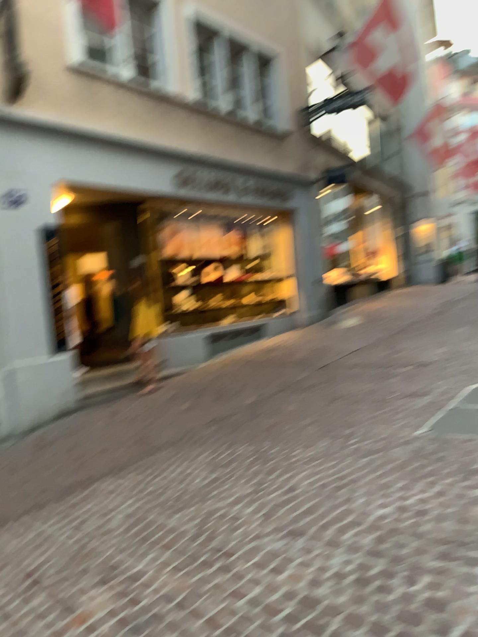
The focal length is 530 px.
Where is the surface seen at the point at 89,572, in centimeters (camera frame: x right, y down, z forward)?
(-81, 142, 289)

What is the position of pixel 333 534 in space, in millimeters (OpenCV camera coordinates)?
(487, 1137, 2699)

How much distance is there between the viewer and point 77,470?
4816 mm

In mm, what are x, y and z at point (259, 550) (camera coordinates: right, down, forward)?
(108, 1223, 2721)

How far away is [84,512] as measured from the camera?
149 inches

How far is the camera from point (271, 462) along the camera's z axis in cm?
396

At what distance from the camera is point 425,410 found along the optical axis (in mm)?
4387

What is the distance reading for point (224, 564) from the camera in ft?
8.71

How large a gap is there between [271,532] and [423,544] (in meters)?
0.81

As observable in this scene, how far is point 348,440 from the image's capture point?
405 centimetres

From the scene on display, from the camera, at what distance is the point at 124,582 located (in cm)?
270

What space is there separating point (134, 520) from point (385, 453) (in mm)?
1746

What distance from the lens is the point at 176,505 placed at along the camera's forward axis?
357cm

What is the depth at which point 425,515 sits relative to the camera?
270 centimetres
